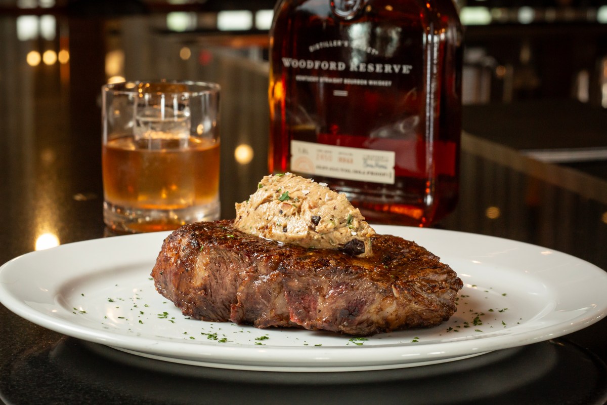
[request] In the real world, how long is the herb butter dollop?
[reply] At its longest, the herb butter dollop measures roughly 7 centimetres.
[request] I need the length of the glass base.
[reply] Measured end to end, the glass base is approximately 8 centimetres.
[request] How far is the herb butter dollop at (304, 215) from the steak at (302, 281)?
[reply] In the real scene, the herb butter dollop at (304, 215) and the steak at (302, 281) are separated by 4 centimetres, point to point.
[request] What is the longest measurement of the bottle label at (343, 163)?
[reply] In real life, the bottle label at (343, 163) is about 7 centimetres long.
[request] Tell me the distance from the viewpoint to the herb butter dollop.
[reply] The estimated depth of the herb butter dollop from the camera is 64 centimetres.
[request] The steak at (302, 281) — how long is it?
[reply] Physically, the steak at (302, 281) is about 15 centimetres in length.
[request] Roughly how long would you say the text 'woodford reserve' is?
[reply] From one end to the other, the text 'woodford reserve' is roughly 9 centimetres.
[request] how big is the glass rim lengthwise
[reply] At full length, the glass rim measures close to 8 centimetres.
